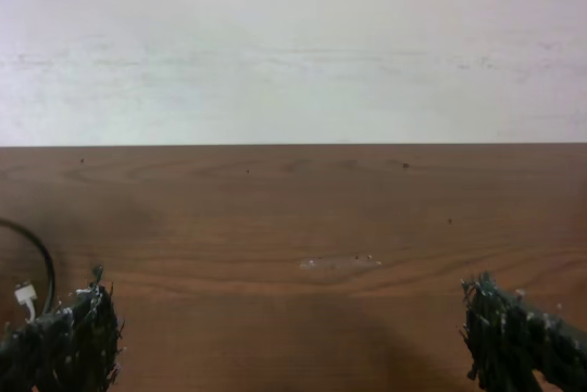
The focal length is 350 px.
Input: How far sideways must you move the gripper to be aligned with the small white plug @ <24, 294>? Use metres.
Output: About 0.248m left.
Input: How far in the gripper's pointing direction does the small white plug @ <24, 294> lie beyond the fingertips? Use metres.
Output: Roughly 0.188m.
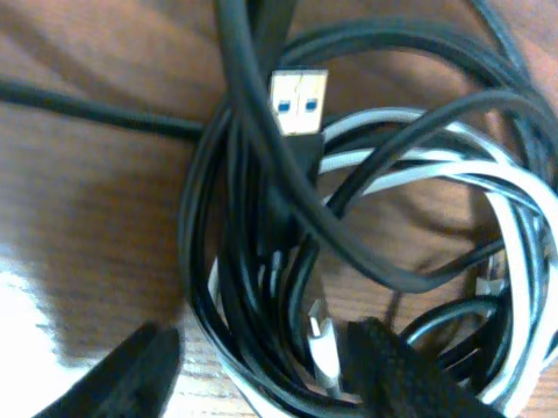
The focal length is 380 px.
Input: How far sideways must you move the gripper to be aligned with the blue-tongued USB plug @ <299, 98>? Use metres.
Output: About 0.009m right.
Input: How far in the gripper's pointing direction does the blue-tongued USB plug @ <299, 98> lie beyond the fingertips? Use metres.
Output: Roughly 0.015m.
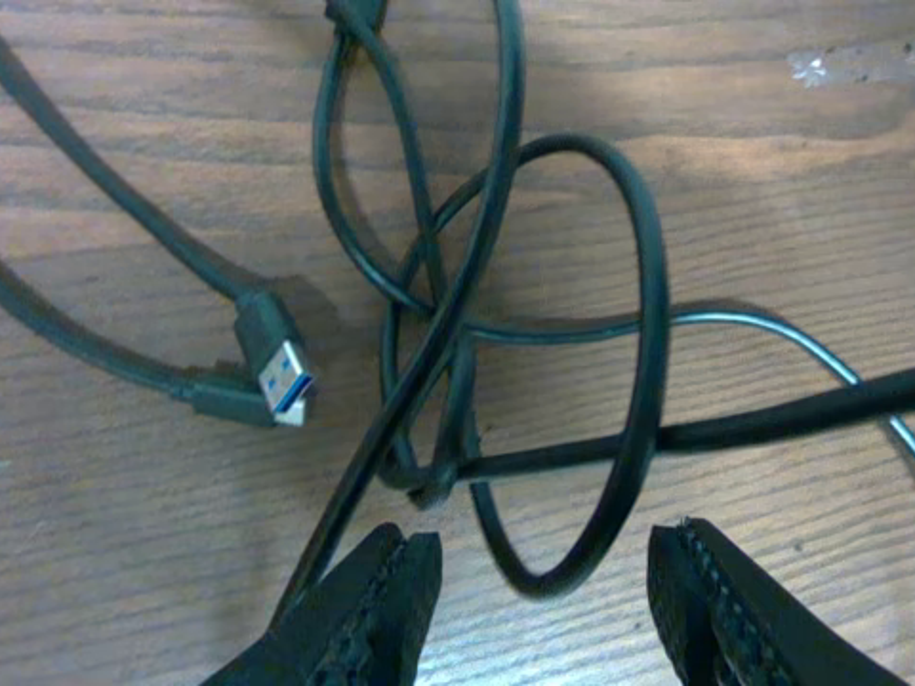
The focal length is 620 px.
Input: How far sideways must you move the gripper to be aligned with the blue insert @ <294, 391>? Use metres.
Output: About 0.062m left.
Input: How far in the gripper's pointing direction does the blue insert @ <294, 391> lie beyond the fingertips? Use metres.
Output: Roughly 0.064m.
